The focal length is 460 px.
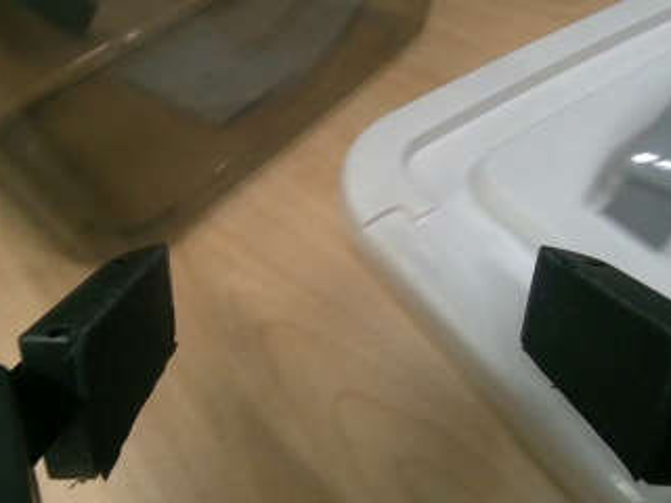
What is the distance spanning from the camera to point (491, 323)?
11.9cm

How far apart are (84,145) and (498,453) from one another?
184mm

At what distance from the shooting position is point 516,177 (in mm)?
148

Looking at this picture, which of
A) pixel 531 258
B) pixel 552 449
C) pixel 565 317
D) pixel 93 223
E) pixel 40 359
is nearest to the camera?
pixel 40 359

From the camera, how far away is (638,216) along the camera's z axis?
0.457 feet

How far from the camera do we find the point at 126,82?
0.21 m

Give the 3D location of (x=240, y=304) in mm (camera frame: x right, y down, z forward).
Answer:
(-29, 16, 135)

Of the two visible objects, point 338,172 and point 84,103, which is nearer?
point 338,172

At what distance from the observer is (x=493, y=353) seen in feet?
0.38

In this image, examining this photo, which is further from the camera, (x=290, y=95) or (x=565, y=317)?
(x=290, y=95)

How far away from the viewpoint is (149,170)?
0.561 ft

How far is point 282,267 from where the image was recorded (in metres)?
0.14

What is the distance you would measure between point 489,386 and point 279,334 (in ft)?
0.18

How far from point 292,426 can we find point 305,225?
0.07m

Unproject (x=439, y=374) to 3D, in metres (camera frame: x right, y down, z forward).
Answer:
(0.027, 0.032, 0.121)

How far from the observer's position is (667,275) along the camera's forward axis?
0.13m

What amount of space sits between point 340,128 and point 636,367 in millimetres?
136
